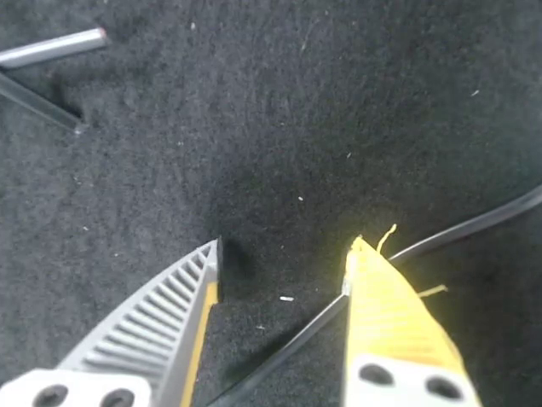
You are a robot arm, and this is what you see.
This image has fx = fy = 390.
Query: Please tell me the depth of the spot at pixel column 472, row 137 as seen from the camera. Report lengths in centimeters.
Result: Approx. 12.3 cm
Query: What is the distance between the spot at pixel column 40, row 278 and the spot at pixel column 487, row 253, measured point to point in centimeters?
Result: Approx. 14.4 cm
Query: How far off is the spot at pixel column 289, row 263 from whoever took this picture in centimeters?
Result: Approx. 12.6 cm
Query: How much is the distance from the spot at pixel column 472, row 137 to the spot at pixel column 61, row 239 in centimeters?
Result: Approx. 13.2 cm
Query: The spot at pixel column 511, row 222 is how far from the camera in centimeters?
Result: Approx. 12.8 cm
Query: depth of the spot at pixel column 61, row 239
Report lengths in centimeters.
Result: Approx. 12.0 cm
